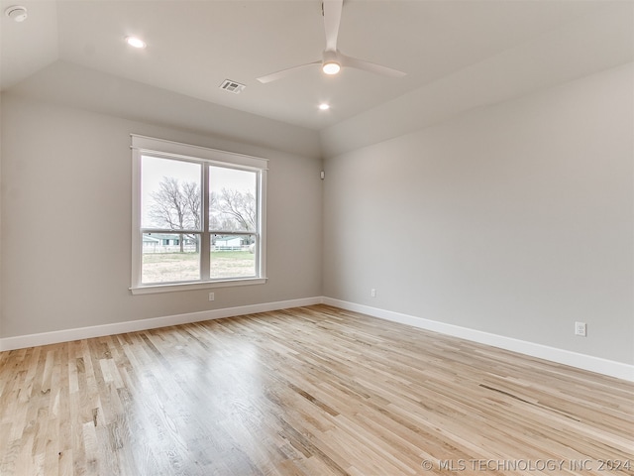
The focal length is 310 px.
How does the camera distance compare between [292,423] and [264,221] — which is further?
[264,221]

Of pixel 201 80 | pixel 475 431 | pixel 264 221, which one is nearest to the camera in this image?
pixel 475 431

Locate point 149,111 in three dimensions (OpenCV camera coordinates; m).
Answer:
(-2.18, -1.64, 4.07)

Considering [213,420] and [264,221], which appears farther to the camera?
[264,221]

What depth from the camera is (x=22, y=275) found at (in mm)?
3492

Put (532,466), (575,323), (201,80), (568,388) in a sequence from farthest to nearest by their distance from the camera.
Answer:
(201,80)
(575,323)
(568,388)
(532,466)

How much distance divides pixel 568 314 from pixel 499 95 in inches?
95.5

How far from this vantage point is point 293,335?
4027mm

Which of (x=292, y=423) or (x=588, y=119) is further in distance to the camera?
(x=588, y=119)

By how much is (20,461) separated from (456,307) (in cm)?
411

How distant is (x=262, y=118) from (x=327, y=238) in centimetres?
244

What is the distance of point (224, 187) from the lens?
5094mm

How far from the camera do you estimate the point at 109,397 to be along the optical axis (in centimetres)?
240

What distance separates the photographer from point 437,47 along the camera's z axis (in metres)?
2.97

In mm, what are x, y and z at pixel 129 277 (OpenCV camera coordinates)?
(-2493, 520, 4152)

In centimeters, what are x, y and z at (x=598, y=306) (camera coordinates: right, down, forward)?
(264, 64, 293)

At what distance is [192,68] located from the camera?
3.37 meters

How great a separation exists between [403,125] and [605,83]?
2128mm

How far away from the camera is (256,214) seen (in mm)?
5414

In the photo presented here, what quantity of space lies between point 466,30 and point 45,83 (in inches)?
170

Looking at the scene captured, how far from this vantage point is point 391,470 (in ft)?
5.37

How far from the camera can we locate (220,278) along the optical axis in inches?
198

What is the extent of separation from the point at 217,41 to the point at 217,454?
10.7ft
